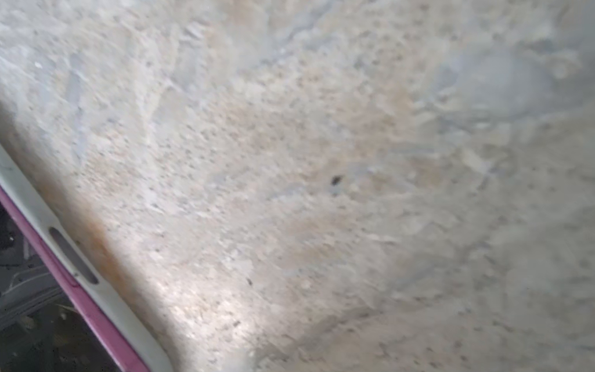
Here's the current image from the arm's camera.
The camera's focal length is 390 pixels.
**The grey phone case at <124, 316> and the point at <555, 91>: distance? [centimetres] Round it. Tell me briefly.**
The distance from the grey phone case at <124, 316> to the point at <555, 91> is 12 centimetres.

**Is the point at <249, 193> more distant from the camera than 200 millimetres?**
no

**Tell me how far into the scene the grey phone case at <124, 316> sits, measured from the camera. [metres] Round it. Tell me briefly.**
The distance between the lens and the grey phone case at <124, 316> is 0.11 metres.

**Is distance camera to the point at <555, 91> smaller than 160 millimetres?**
yes

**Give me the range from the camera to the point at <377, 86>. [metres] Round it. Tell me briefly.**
The z-distance from the camera to the point at <377, 86> is 0.10 metres.

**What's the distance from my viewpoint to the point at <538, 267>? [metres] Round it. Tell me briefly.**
The camera sees the point at <538, 267> at a depth of 0.10 metres.

